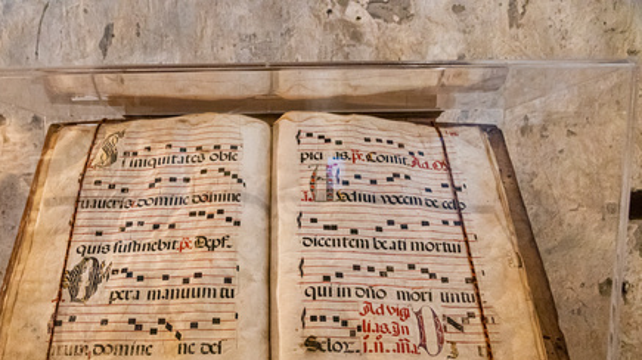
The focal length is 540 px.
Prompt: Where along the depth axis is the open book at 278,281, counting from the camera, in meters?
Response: Roughly 0.728 m.

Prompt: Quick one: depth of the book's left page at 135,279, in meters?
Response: Roughly 0.734 m.

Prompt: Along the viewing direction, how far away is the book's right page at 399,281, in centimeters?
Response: Roughly 72.8 cm.

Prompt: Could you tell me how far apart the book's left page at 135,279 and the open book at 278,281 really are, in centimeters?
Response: Roughly 19.5 cm.

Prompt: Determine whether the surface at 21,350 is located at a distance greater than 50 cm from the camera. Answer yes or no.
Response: Yes.

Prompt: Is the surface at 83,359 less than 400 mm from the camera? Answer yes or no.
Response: No.

